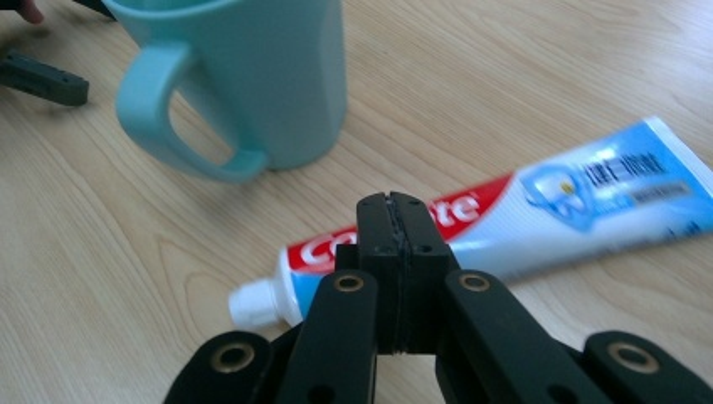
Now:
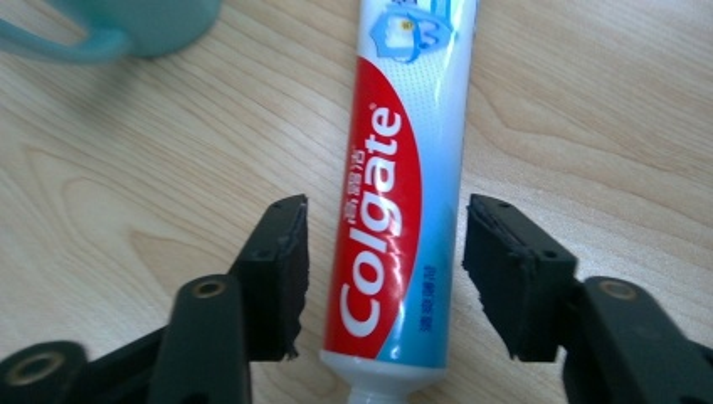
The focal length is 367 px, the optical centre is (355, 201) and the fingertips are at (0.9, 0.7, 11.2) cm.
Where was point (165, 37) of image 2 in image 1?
[293, 155]
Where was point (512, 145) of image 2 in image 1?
[617, 297]
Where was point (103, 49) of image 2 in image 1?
[248, 169]
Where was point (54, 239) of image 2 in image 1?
[172, 330]
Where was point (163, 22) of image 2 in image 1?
[297, 147]
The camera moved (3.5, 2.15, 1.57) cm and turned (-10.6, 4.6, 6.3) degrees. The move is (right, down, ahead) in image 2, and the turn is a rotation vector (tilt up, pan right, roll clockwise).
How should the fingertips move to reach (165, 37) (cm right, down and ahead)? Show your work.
Same point in image 1: (293, 155)
Lens distortion: small
With the camera's turn undone = (293, 155) rotated by (10.6, -4.6, -6.3) degrees = (250, 92)
Parallax in x = 250 − 165 = 85 px
Pixels from centre = 250 − 355 = -105 px
Depth = (focal length × move right − pixels from centre × move ahead) ÷ parallax = (367 × 3.5 − (-105) × 1.57) ÷ 85 = (1284.5 − (-164.85)) ÷ 85 = 1449.35 ÷ 85 = 17.1 cm
Right of the camera ≈ -9.0 cm
Down from the camera ≈ -7.7 cm
Offset = (right, down, depth) − fingertips = (-9.0, -7.7, 17.1) − (0.9, 0.7, 11.2) = (-9.9, -8.4, 5.9) cm
Between the fingers? no
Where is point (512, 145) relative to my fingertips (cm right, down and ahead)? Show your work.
Same point in image 1: (617, 297)
Lens distortion: small
With the camera's turn undone = (617, 297) rotated by (10.6, -4.6, -6.3) degrees = (574, 199)
Parallax in x = 574 − 512 = 62 px
Pixels from centre = 574 − 355 = 219 px
Depth = (focal length × move right − pixels from centre × move ahead) ÷ parallax = (367 × 3.5 − 219 × 1.57) ÷ 62 = (1284.5 − 343.83) ÷ 62 = 940.67 ÷ 62 = 15.2 cm
Right of the camera = (x − centre x) × depth ÷ focal length = (512 − 355) × 15.2 ÷ 367 = 6.5 cm
Down from the camera = (y − centre y) × depth ÷ focal length = (145 − 201) × 15.2 ÷ 367 = -2.3 cm
Offset = (right, down, depth) − fingertips = (6.5, -2.3, 15.2) − (0.9, 0.7, 11.2) = (5.6, -3.0, 4.0) cm
Between the fingers? no
